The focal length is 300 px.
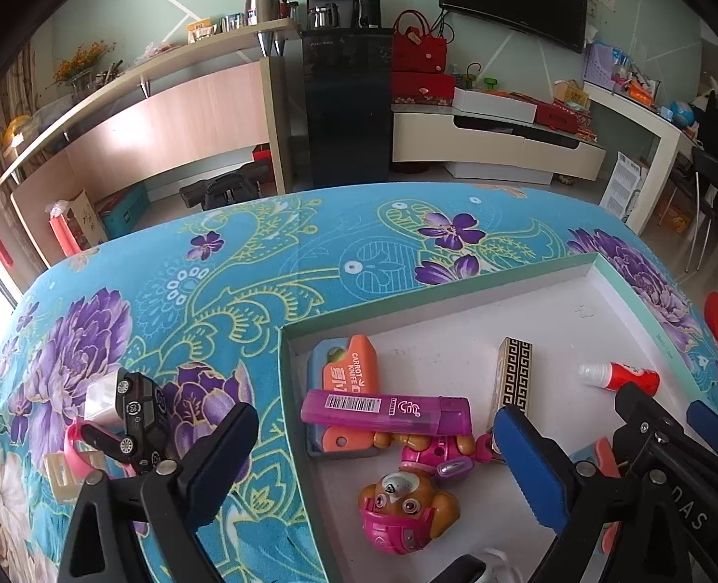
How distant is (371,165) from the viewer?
3.792 ft

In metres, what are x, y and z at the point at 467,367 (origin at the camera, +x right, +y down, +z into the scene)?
(0.070, 0.048, 0.177)

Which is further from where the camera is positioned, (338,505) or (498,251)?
(498,251)

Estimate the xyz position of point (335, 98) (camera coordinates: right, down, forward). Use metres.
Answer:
(-0.095, -0.728, 0.936)

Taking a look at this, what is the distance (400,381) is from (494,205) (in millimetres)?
243

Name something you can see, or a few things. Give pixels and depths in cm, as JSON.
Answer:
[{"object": "black-and-gold patterned case", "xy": [516, 376], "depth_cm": 15.4}, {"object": "shallow white box", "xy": [552, 318], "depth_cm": 20.0}, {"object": "orange carrot knife", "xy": [352, 371], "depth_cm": 15.8}, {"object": "purple lighter", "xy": [386, 409], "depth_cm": 12.8}, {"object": "black toy car", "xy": [137, 421], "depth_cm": 13.1}]

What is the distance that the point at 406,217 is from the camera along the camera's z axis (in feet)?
0.949

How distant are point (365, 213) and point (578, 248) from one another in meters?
0.239

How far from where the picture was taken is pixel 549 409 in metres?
0.150

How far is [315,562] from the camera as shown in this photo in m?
0.103

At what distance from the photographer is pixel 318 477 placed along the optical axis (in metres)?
0.134

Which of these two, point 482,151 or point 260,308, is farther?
point 482,151

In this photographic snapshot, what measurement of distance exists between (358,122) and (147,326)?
107.5cm

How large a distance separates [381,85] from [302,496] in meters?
1.188

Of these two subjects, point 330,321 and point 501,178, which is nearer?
point 330,321

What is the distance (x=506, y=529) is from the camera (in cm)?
10.4

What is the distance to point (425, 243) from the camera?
0.264 meters

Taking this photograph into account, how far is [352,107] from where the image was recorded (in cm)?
97.1
